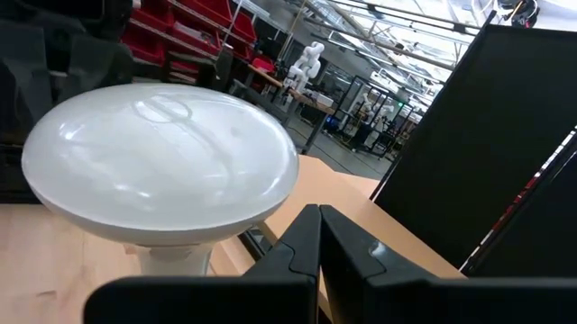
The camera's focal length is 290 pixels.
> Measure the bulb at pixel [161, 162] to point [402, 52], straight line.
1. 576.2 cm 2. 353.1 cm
1
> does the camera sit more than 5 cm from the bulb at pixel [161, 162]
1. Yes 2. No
1
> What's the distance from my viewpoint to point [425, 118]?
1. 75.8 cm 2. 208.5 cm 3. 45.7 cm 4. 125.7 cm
4
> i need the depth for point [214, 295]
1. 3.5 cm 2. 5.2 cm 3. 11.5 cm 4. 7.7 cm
1
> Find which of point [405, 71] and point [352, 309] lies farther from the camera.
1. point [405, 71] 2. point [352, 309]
1
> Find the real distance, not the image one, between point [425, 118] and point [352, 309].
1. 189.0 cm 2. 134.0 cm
2
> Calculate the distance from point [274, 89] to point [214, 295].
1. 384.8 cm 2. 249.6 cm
1
